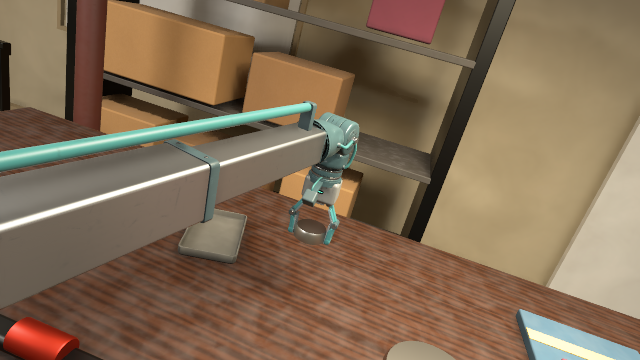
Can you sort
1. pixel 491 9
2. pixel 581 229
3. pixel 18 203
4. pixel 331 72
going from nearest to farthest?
pixel 18 203 < pixel 491 9 < pixel 331 72 < pixel 581 229

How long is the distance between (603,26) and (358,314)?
2276 mm

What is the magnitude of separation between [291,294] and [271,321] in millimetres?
106

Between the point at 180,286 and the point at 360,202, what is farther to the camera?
the point at 360,202

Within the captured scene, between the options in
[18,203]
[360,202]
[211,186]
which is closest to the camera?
[18,203]

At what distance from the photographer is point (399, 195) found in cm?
282.2

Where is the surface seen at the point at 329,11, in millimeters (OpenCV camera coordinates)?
(60, -1060, 2573)

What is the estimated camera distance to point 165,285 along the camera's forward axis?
86.4 cm

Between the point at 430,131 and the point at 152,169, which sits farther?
the point at 430,131

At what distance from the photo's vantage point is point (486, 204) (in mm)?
2692

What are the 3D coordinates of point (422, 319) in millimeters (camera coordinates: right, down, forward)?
(245, 334, 979)

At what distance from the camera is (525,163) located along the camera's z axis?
8.385 ft

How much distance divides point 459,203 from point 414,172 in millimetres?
1111

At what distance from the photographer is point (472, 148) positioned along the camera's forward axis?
2.61 meters

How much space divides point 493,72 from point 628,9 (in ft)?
2.36

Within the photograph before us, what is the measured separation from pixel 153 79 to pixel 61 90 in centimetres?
186.6

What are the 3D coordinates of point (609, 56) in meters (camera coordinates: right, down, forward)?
(1.613, -0.688, 2.277)

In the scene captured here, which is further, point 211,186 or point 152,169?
point 211,186

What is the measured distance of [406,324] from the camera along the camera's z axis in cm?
94.6

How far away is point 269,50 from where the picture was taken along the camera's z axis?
267.1cm

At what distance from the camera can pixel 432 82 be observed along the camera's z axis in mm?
2548

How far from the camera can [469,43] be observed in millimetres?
2431

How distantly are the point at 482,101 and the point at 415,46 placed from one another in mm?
1095
